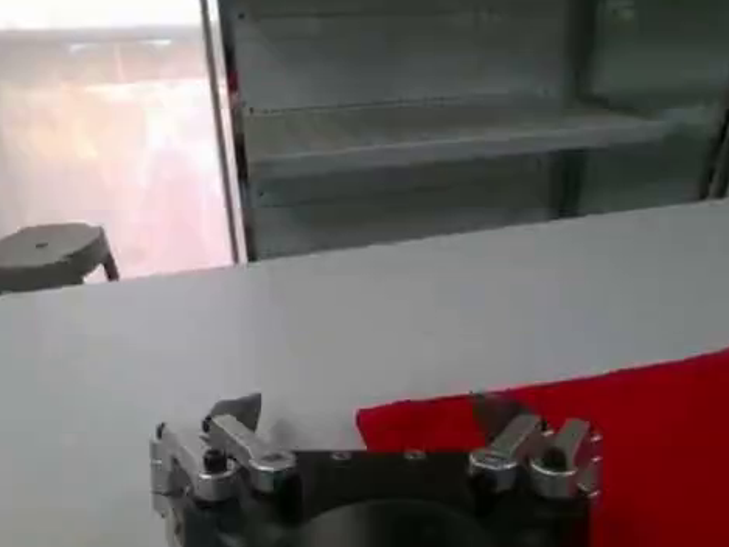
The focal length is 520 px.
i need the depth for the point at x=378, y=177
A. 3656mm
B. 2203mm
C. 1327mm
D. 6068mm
C. 1327mm
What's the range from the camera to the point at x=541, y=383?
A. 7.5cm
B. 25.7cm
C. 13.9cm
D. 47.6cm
B. 25.7cm
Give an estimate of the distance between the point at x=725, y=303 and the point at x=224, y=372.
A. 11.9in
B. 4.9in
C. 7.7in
A. 11.9in
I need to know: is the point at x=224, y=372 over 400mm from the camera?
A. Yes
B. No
B. No
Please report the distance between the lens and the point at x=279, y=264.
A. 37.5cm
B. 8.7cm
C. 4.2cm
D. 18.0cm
A. 37.5cm
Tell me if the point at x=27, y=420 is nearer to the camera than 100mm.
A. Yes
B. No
B. No
